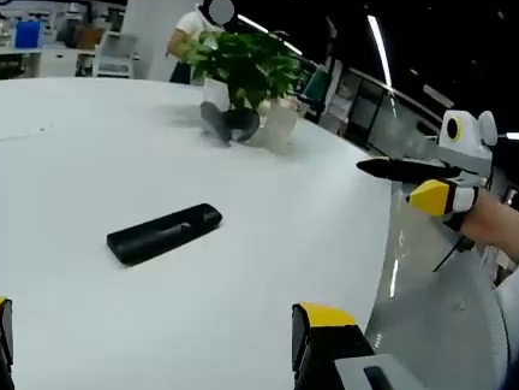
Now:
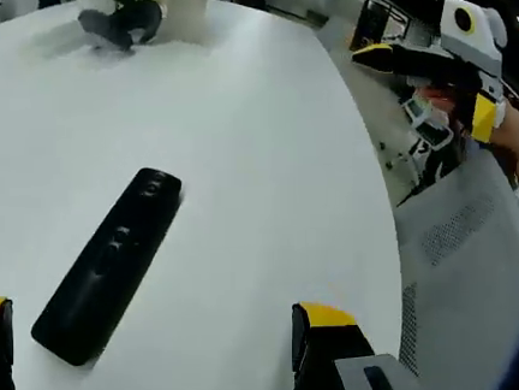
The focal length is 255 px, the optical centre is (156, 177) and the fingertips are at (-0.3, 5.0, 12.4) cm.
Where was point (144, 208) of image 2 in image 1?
[199, 221]
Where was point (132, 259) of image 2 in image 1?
[170, 238]
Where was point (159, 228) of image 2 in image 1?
[194, 233]
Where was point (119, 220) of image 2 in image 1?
[183, 219]
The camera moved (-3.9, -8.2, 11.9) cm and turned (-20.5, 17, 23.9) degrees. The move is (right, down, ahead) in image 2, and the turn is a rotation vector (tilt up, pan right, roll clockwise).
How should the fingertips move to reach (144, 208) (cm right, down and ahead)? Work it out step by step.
In image 1: (199, 221)
Lens distortion: small
Without the rotation = (199, 221) rotated by (20.5, -17, -23.9) degrees = (119, 125)
Parallax in y = 125 - 208 = -83 px
Pixels from centre = 125 - 177 = -52 px
Depth = (focal length · move down - pixels from centre · move ahead) / parallax = (255 · (-8.2) - (-52) · 11.9) / (-83) = (-2091 - (-618.8)) / (-83) = -1472.2 / (-83) = 17.7 cm
Right of the camera = (x - centre x) · depth / focal length = (144 - 156) · 17.7 / 255 = -0.8 cm
Down from the camera = (y - centre y) · depth / focal length = (208 - 177) · 17.7 / 255 = 2.2 cm
Offset = (right, down, depth) - fingertips = (-0.8, 2.2, 17.7) - (-0.3, 5.0, 12.4) = (-0.5, -2.8, 5.3) cm
If I closed now, would that point be between the fingertips? no
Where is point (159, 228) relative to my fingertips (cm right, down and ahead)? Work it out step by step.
In image 1: (194, 233)
Lens distortion: small
Without the rotation = (194, 233) rotated by (20.5, -17, -23.9) degrees = (119, 138)
Parallax in y = 138 - 228 = -90 px
Pixels from centre = 138 - 177 = -39 px
Depth = (focal length · move down - pixels from centre · move ahead) / parallax = (255 · (-8.2) - (-39) · 11.9) / (-90) = (-2091 - (-464.1)) / (-90) = -1626.9 / (-90) = 18.1 cm
Right of the camera = (x - centre x) · depth / focal length = (159 - 156) · 18.1 / 255 = 0.2 cm
Down from the camera = (y - centre y) · depth / focal length = (228 - 177) · 18.1 / 255 = 3.6 cm
Offset = (right, down, depth) - fingertips = (0.2, 3.6, 18.1) - (-0.3, 5.0, 12.4) = (0.5, -1.4, 5.7) cm
If I closed now, would that point be between the fingertips? no
